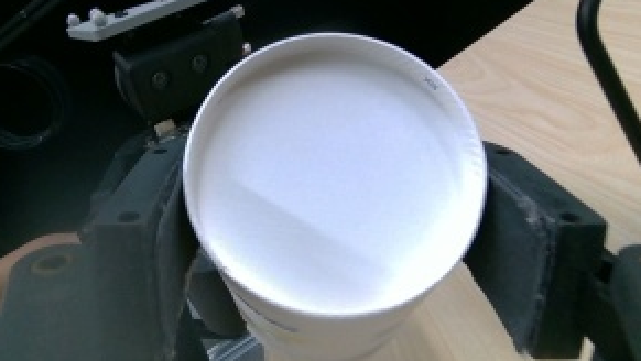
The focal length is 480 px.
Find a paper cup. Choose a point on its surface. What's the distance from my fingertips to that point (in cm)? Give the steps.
Where the fingertips would meet: pixel (320, 179), depth ≈ 11.2 cm
Paper cup: pixel (333, 159), depth ≈ 8.5 cm
Ahead = object depth - fingertip depth = 8.5 - 11.2 = -2.7 cm
Right of the fingertips ≈ 0.0 cm
Down from the fingertips ≈ -0.5 cm
Total distance = √(ahead² + right² + down²) = √((-2.7)² + 0.0² + (-0.5)²) = 2.7 cm
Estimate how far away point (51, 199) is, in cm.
111.8
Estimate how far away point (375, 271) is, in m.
0.079
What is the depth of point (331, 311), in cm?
7.4
